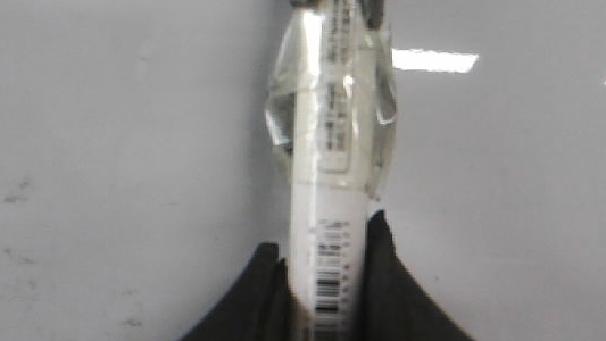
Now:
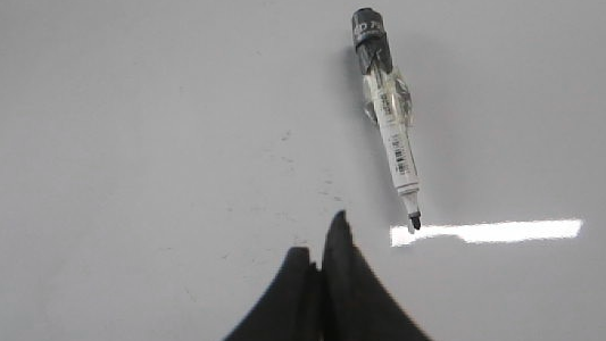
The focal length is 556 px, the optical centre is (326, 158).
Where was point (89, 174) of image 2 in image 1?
out of view
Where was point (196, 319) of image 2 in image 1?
out of view
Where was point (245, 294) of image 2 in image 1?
out of view
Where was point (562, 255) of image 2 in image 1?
out of view
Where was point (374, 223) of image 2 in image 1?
out of view
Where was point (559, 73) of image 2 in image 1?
out of view
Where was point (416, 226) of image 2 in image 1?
out of view
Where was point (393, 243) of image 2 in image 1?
out of view
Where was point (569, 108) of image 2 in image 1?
out of view
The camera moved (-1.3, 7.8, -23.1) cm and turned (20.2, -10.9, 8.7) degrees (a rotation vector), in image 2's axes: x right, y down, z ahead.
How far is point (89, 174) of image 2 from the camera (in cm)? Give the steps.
Match in image 1: out of view, so can't triangulate
Estimated depth ≈ 35.8 cm
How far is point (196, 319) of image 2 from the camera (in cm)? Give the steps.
Match in image 1: out of view, so can't triangulate
Estimated depth ≈ 33.6 cm
